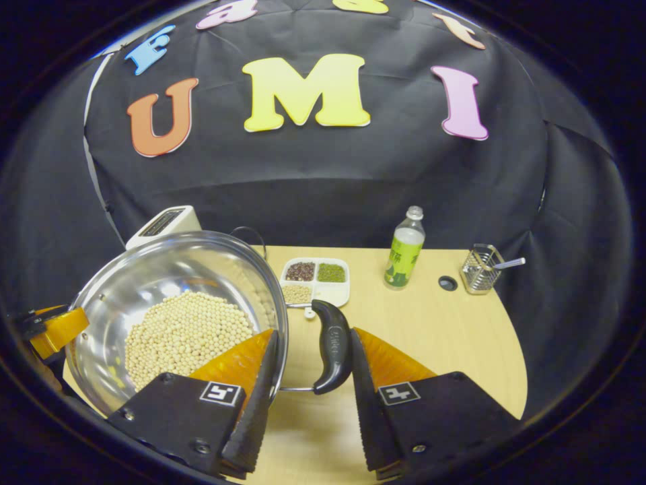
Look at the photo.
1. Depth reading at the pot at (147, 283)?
0.214 m
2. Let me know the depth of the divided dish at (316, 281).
0.485 m
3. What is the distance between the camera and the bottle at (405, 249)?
0.403 m
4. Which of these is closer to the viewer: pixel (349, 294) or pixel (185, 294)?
pixel (185, 294)
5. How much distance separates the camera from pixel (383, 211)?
0.660 m
